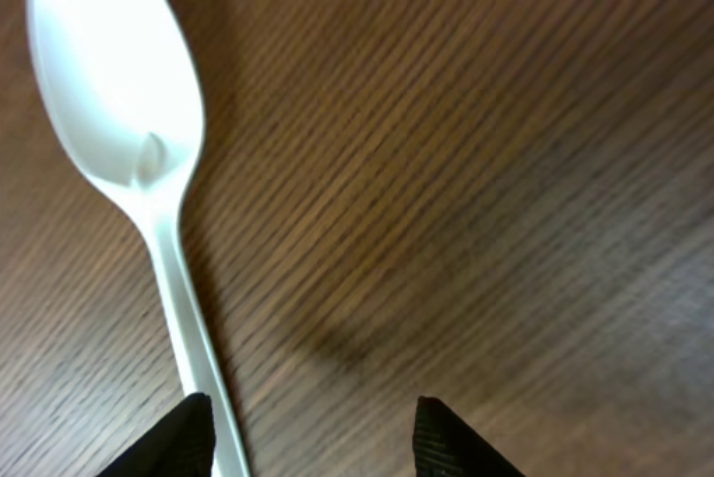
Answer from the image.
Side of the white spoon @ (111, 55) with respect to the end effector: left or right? For the white spoon @ (111, 55), it's left.
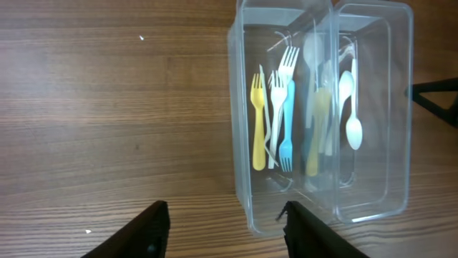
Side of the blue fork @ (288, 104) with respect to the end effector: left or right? For the blue fork @ (288, 104), it's right.
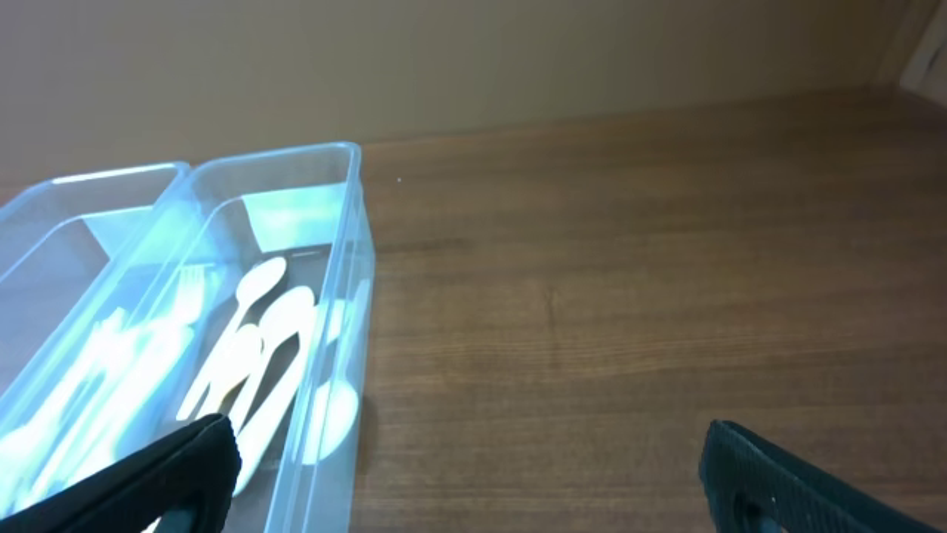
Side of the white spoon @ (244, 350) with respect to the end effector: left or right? For the white spoon @ (244, 350), it's left.
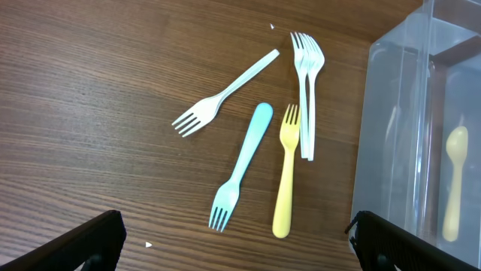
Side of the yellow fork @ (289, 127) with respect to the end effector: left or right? For the yellow fork @ (289, 127), it's right.
